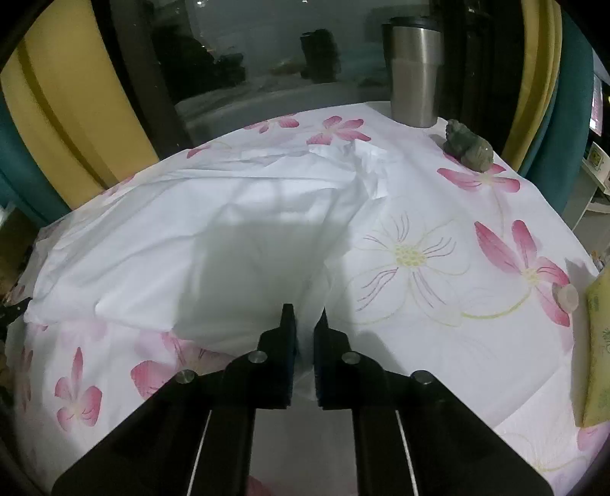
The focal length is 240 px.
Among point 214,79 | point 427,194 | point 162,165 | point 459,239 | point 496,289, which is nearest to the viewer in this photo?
point 496,289

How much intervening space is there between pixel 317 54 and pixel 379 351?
2.196 feet

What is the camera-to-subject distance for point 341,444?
0.267ft

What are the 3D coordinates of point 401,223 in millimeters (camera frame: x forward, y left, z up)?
(155, -70, 21)

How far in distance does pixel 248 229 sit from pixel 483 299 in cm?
16.6

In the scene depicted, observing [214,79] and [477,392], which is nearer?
[477,392]

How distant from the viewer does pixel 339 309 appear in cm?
12.4

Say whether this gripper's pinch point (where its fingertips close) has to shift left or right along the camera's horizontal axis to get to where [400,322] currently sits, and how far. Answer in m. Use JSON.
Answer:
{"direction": "right", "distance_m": 0.051}

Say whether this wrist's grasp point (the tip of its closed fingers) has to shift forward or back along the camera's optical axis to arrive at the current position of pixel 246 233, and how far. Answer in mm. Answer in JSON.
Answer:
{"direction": "forward", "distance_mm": 39}

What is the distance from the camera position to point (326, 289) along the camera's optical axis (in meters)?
0.131

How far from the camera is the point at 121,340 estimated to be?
0.126 m

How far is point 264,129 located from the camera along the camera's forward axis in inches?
12.78

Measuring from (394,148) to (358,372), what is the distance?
0.230m

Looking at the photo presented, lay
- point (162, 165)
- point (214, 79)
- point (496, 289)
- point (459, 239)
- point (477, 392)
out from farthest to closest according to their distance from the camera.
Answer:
point (214, 79) > point (162, 165) > point (459, 239) > point (496, 289) > point (477, 392)

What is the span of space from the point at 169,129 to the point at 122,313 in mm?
368

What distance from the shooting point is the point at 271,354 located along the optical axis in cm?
8.2

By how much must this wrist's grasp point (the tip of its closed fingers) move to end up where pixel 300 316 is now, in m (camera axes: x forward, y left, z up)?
(-0.008, 0.002, 0.003)

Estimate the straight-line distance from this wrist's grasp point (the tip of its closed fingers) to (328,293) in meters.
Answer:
0.019

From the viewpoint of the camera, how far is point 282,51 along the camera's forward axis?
434mm

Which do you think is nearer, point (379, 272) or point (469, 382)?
point (469, 382)

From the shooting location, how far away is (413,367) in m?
0.097

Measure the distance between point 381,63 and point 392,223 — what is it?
64.9cm

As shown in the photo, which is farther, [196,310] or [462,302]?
[196,310]

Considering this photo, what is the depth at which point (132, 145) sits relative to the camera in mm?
294

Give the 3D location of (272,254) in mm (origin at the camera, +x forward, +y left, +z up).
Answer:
(153, 19, -1)

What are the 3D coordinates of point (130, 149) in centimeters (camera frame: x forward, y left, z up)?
(29.8, 30.0, 18.0)

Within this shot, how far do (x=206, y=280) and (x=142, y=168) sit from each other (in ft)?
1.138
